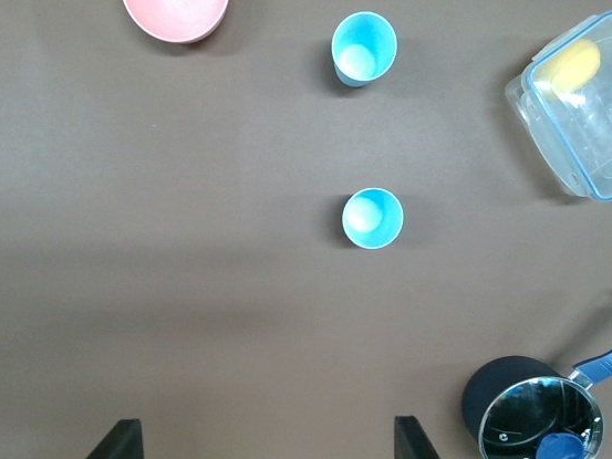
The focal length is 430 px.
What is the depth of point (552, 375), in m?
0.582
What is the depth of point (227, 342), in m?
0.660
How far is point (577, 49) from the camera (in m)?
0.518
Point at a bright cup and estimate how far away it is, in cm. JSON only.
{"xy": [365, 38], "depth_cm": 55.6}
